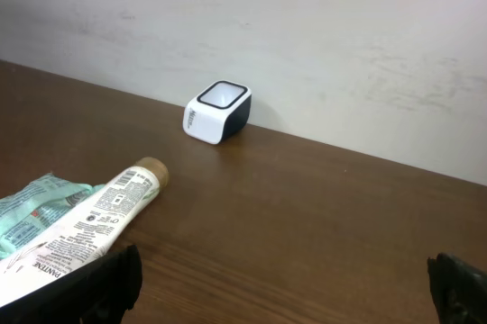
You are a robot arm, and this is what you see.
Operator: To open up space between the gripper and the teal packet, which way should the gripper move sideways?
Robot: right
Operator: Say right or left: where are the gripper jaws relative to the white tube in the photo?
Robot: right
